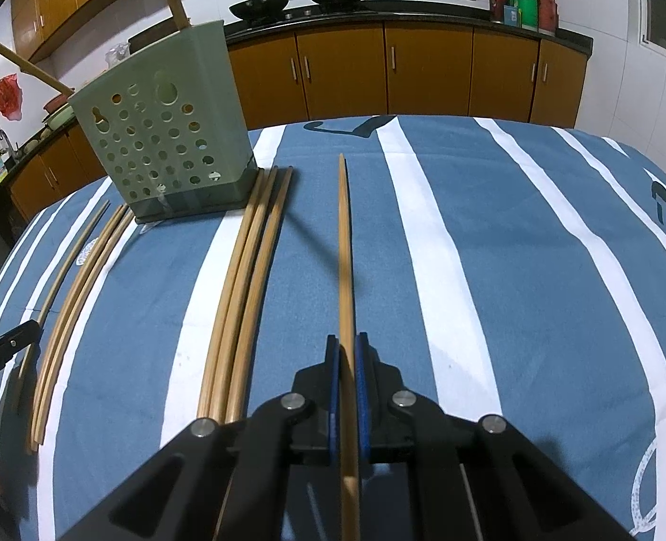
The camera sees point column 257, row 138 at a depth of 12.1 inches.
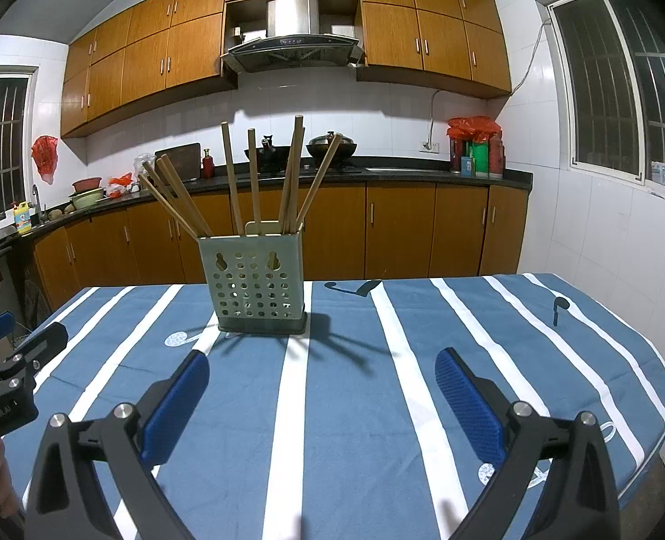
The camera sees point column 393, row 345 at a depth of 13.7 inches.
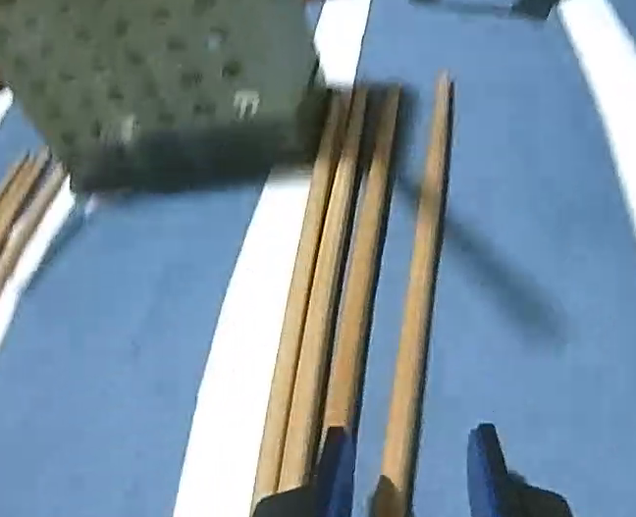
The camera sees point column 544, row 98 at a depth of 9.0 inches.
